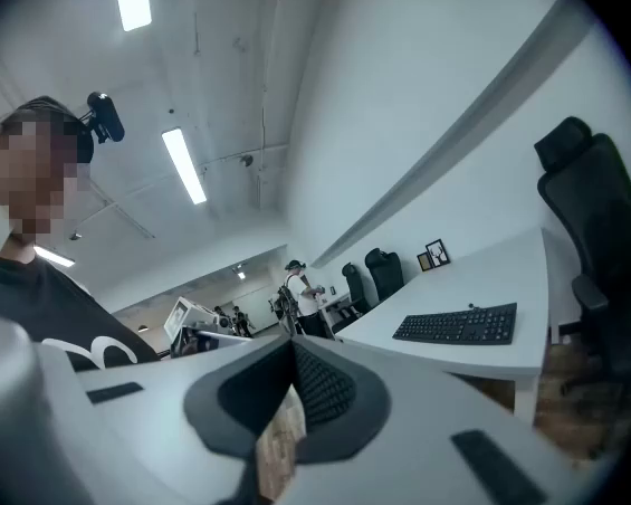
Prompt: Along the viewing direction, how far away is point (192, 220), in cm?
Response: 294.5

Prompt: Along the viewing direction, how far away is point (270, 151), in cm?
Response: 233.1

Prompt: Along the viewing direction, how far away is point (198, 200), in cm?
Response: 203.3

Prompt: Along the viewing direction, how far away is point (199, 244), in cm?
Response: 306.2

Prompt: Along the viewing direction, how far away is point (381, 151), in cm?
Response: 117.5

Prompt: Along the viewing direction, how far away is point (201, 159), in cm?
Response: 189.5

